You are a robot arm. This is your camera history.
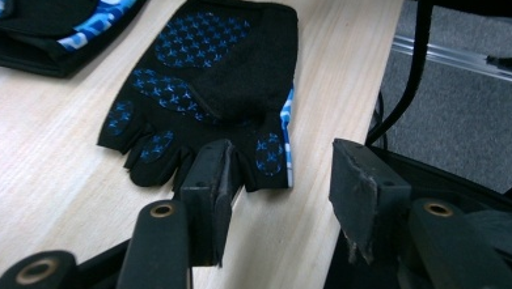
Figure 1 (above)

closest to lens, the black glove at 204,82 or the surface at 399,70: The black glove at 204,82.
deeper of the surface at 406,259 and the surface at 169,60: The surface at 169,60.
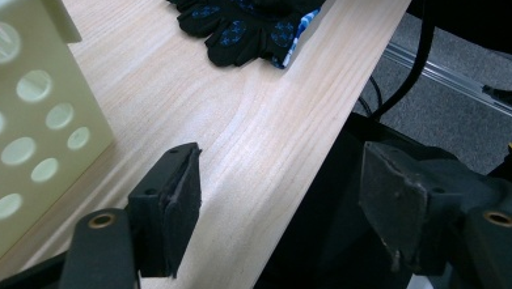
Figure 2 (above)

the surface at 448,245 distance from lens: 65 mm.
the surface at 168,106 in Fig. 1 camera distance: 138 mm.
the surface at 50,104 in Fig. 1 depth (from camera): 148 mm.
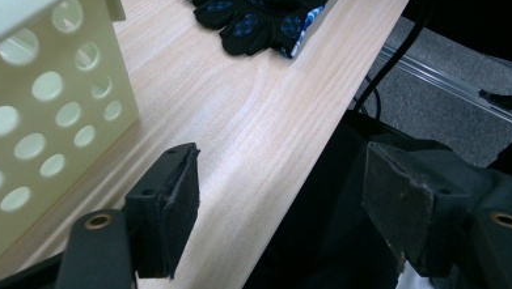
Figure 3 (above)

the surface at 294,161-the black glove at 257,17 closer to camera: The surface at 294,161.
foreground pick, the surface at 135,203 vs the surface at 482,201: The surface at 135,203.
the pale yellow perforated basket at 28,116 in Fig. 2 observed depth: 82 mm.
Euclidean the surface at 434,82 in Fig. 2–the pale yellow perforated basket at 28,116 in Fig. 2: 1182 mm.
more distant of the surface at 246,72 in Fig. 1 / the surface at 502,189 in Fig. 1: The surface at 502,189 in Fig. 1.
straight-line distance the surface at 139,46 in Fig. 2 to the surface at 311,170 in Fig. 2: 116 mm.
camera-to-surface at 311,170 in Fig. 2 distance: 136 mm.
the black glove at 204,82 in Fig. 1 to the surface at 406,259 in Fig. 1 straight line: 108 mm.
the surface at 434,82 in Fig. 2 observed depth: 1006 mm.
